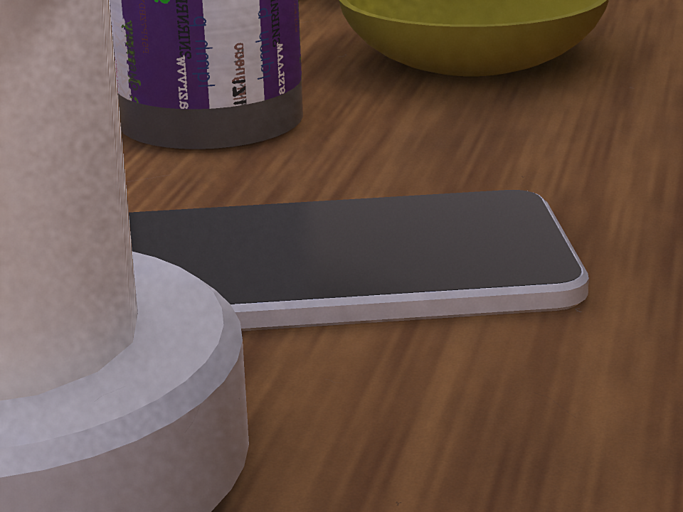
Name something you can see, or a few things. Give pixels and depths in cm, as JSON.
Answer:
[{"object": "phone", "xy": [373, 257], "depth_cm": 44.5}]

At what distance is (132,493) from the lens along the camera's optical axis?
0.31m

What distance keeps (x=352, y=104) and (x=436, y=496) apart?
28.1 cm

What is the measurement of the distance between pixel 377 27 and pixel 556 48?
0.234ft

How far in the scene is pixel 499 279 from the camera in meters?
0.43

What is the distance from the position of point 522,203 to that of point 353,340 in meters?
0.09

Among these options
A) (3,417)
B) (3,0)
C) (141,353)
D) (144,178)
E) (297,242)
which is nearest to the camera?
(3,0)

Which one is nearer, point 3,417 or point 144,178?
point 3,417

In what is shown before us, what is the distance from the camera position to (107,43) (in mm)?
317

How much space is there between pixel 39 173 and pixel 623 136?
0.30 m

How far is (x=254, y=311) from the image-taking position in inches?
16.47

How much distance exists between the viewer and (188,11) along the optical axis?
533 mm

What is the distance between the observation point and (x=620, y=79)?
62.1 cm

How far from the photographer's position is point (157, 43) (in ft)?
1.77

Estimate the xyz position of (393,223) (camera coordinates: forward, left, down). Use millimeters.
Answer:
(468, -16, -10)

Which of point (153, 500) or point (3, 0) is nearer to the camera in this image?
point (3, 0)

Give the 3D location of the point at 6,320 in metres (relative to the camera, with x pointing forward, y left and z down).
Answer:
(0.311, 0.067, 0.013)

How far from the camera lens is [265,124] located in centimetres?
55.8
